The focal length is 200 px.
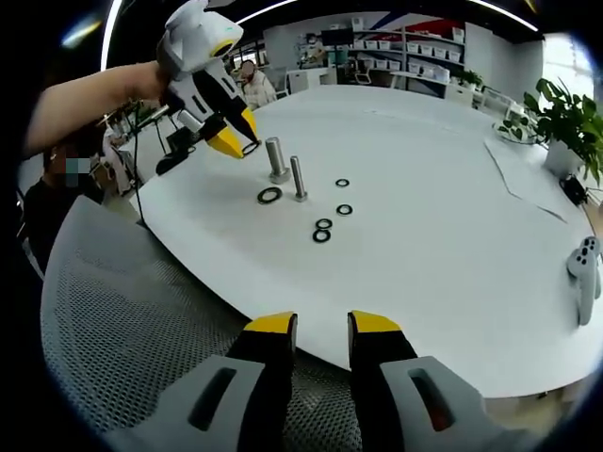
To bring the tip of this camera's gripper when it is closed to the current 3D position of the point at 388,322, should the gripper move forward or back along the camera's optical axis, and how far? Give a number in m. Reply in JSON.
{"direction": "back", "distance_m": 0.036}

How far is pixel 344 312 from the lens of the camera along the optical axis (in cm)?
15.6

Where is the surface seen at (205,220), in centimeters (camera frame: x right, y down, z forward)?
(-15.5, -0.7, 26.3)

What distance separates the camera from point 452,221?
202mm

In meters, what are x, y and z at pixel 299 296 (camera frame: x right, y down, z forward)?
(-0.011, 0.063, 0.171)

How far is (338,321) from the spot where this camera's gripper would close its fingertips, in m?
0.035

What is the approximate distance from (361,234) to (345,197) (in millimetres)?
64

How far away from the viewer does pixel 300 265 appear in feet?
0.638

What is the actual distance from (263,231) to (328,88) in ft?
3.420

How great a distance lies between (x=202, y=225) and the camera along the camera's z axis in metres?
0.257

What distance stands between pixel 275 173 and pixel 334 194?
0.314 feet

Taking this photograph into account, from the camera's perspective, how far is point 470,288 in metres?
0.143

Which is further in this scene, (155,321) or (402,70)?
(402,70)

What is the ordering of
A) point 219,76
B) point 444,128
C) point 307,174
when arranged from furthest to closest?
point 444,128 → point 307,174 → point 219,76

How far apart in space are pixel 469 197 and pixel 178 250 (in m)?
0.425

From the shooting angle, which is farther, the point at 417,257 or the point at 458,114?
the point at 458,114

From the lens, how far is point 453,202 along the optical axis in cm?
22.3

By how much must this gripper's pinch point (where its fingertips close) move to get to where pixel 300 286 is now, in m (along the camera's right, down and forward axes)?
(-0.022, 0.001, 0.050)

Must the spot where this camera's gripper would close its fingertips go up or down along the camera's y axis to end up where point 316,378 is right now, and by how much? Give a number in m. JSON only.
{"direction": "down", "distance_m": 0.060}

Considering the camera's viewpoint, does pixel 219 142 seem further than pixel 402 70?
No

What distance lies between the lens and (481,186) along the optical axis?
23.8 cm

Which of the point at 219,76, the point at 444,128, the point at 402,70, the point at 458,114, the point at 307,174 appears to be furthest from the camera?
the point at 402,70

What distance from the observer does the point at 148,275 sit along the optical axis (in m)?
0.206

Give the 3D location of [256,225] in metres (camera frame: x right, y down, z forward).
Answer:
(-0.068, 0.000, 0.241)

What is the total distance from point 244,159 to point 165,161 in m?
0.292

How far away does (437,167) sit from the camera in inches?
11.17

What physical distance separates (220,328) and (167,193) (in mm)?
346
